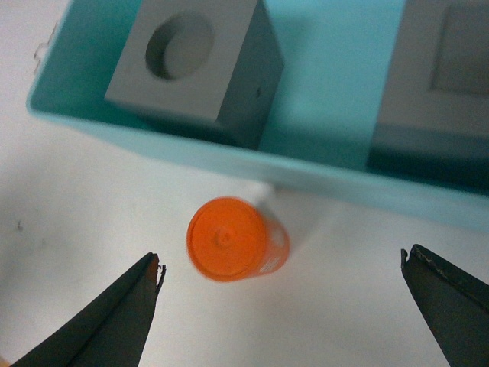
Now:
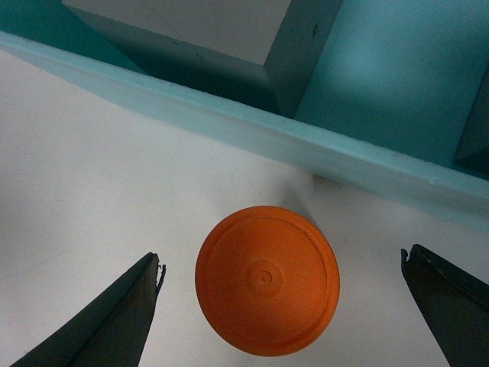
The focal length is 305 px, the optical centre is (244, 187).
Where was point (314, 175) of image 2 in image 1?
[275, 186]
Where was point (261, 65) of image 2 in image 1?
[215, 119]
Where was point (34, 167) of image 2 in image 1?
[80, 205]
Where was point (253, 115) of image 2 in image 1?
[206, 146]
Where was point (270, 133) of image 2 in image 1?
[218, 155]
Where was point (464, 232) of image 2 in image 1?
[383, 214]
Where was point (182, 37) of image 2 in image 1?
[171, 109]
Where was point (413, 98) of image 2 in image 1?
[336, 126]
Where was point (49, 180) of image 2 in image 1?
[91, 212]
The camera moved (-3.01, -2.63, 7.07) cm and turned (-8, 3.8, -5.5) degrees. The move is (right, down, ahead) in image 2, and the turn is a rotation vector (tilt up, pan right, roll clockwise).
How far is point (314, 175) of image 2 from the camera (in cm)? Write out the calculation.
Same point in image 1: (275, 186)
Lens distortion: small
With the camera's turn undone = (275, 186) rotated by (8, -3.8, 5.5) degrees = (257, 145)
Disparity in x = 257 - 314 = -57 px
Pixels from centre = 257 - 244 = 13 px
Depth = (focal length * move right - pixels from centre * move ahead) / disparity = (305 * (-3.01) - 13 * 7.07) / (-57) = (-918.05 - 91.91) / (-57) = -1009.96 / (-57) = 17.7 cm
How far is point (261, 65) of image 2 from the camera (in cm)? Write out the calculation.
Same point in image 1: (215, 119)
Lens distortion: small
With the camera's turn undone = (215, 119) rotated by (8, -3.8, 5.5) degrees = (202, 68)
Disparity in x = 202 - 261 = -59 px
Pixels from centre = 202 - 244 = -42 px
Depth = (focal length * move right - pixels from centre * move ahead) / disparity = (305 * (-3.01) - (-42) * 7.07) / (-59) = (-918.05 - (-296.94)) / (-59) = -621.11 / (-59) = 10.5 cm
